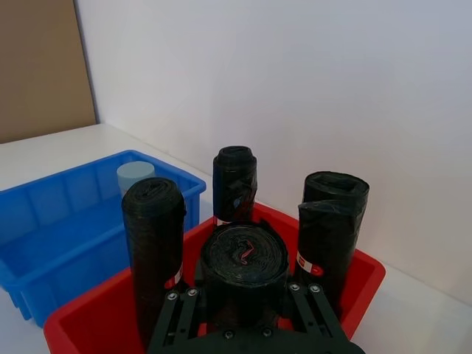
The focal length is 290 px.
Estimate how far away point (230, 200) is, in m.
0.265
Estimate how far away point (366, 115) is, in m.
0.334
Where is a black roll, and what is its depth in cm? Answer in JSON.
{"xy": [153, 204], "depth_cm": 18.5}
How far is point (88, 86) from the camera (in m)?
0.762
